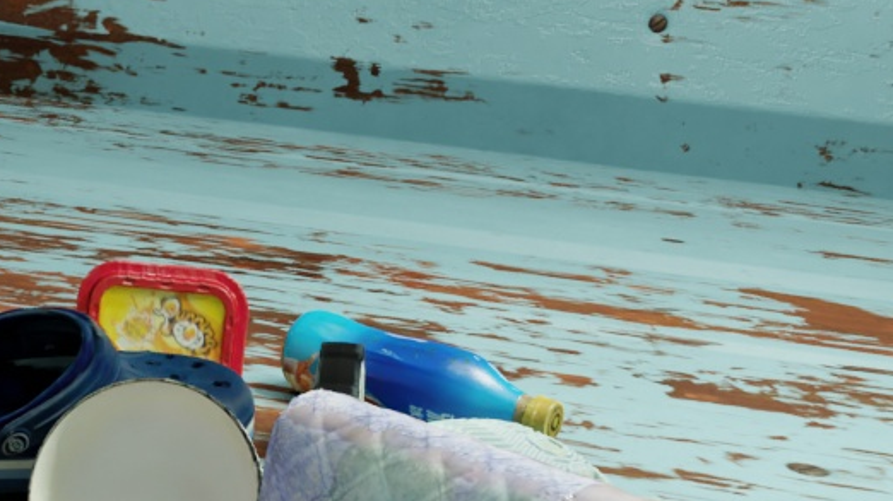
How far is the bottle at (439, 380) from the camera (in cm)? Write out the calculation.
Endpoints: (283, 345), (564, 409)
True size ≈ 20.8 cm
Apparent size = √((564 - 283)² + (409 - 345)²) = 288 px
Focal length ≈ 1570 px
Depth = focal length × true size / apparent size = 1570 × 20.8 / 288 = 113.4 cm
